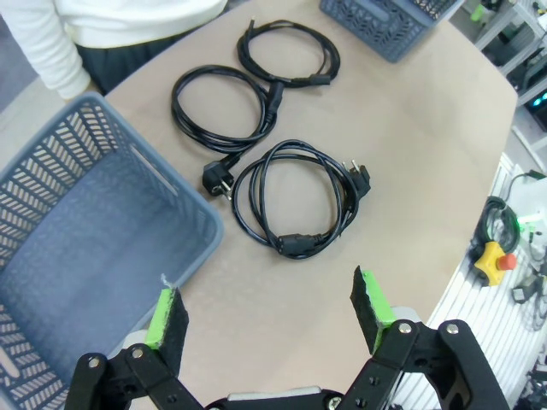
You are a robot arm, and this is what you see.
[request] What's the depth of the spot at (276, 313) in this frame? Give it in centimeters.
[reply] 38.0 centimeters
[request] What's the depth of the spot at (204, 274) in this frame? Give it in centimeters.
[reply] 37.5 centimeters
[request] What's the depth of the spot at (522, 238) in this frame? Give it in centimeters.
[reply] 65.6 centimeters
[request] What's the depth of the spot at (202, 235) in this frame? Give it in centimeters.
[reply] 38.2 centimeters
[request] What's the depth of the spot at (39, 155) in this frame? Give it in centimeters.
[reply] 26.8 centimeters
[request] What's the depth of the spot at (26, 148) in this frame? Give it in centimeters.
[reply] 24.6 centimeters
